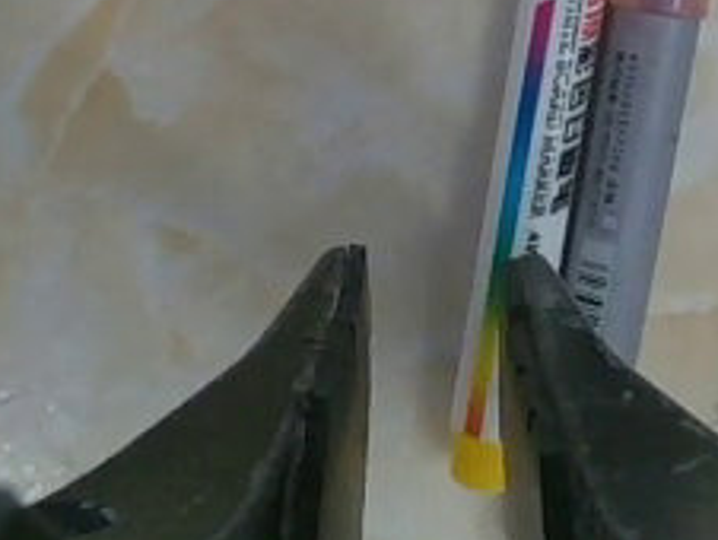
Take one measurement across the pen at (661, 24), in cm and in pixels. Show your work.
Physical size ≈ 1.1 cm
Edges: (612, 15), (696, 32)
Size in pixels = √((696 − 612)² + (32 − 15)²) = 86 px
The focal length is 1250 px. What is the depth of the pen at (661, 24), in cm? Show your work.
Depth = focal length × physical size ÷ size in pixels = 1250 × 1.1 ÷ 86 = 16.0 cm
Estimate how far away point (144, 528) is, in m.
0.072
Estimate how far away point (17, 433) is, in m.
0.164
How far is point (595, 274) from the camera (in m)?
0.157
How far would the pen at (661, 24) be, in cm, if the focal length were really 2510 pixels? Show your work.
Depth = focal length × physical size ÷ size in pixels = 2510 × 1.1 ÷ 86 = 32.1 cm
